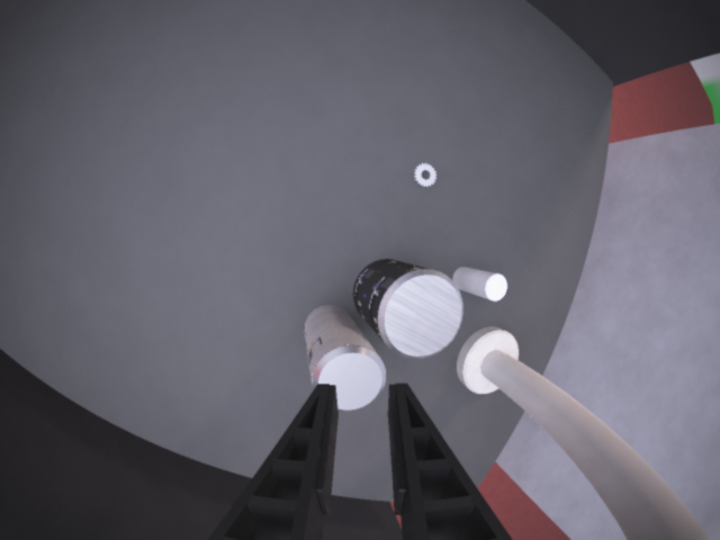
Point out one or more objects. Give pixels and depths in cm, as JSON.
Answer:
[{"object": "cylinder", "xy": [480, 282], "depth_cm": 30.3}, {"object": "gear", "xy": [419, 177], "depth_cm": 33.1}, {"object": "can", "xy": [343, 358], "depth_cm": 20.3}]

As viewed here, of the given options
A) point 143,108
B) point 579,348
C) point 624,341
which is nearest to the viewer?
point 143,108

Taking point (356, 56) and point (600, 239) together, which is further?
point (600, 239)

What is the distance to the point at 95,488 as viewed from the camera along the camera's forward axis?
307 mm

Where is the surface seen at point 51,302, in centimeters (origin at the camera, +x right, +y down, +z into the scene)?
(-39.0, 4.0, 25.8)

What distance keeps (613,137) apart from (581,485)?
6.989 ft

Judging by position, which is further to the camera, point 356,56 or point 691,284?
point 691,284

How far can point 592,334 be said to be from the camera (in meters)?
0.535

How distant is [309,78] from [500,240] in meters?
0.300

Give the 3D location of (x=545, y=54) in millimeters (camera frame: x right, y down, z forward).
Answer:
(299, -349, 361)

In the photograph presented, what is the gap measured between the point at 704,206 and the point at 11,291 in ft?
3.766

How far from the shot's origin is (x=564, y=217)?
0.393m

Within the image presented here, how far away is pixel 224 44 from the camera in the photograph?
27.4 cm

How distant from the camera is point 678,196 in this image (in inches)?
15.34

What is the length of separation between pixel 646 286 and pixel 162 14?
910 millimetres

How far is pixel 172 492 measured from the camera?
41.2 centimetres

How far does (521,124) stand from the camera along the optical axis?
36.2 centimetres

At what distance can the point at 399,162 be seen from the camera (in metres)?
0.333
